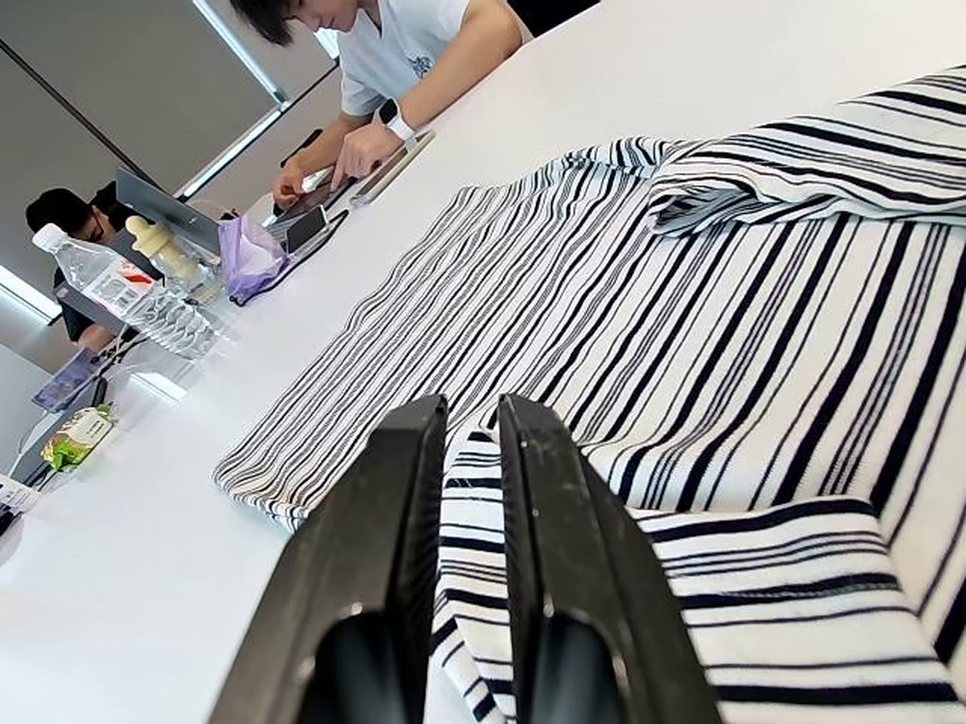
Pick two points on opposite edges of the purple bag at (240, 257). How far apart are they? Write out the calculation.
Physical size ~ 9.1 cm
Endpoints: (222, 270), (272, 236)
Apparent size = sqrt((272 - 222)**2 + (270 - 236)**2) = 60 px
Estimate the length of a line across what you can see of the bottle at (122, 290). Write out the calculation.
Physical size ~ 6.1 cm
Endpoints: (109, 311), (138, 269)
Apparent size = sqrt((138 - 109)**2 + (311 - 269)**2) = 51 px
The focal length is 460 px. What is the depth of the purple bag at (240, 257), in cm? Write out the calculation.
Distance from the camera = focal length * physical size / apparent size = 460 * 9.1 / 60 = 69.8 cm
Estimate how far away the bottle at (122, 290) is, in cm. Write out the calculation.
Distance from the camera = focal length * physical size / apparent size = 460 * 6.1 / 51 = 55.0 cm
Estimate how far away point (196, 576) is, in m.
0.265
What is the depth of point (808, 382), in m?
0.141
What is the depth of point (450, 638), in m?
0.145
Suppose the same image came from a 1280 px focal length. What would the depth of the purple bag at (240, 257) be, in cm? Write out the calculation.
Distance from the camera = focal length * physical size / apparent size = 1280 * 9.1 / 60 = 194.1 cm
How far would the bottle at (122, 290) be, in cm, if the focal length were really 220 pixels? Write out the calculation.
Distance from the camera = focal length * physical size / apparent size = 220 * 6.1 / 51 = 26.3 cm
